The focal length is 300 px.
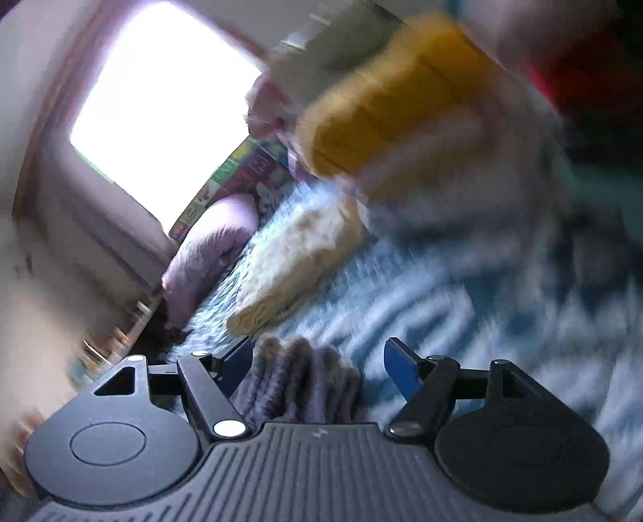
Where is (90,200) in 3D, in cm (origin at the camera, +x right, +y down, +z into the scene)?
(-164.9, -50.7, 164.9)

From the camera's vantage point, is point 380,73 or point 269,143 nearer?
point 380,73

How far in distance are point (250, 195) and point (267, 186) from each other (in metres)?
0.123

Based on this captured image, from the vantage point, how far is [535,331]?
123 mm

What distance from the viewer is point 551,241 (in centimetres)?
14.5

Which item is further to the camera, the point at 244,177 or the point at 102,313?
the point at 102,313

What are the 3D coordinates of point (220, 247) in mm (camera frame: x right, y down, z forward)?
(-453, -110, 1318)

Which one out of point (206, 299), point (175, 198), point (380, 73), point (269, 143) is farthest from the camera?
point (175, 198)

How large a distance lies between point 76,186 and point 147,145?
0.659m

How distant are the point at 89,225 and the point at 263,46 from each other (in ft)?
5.658

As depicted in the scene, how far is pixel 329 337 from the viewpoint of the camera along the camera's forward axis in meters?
0.292

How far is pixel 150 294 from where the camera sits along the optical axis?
1.963 metres

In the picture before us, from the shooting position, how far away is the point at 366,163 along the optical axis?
25.1cm

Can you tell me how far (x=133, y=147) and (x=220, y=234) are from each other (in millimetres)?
1122

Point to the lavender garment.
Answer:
(299,382)

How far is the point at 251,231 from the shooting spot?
1364mm

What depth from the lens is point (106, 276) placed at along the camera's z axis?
78.66 inches

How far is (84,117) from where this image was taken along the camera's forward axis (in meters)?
1.445
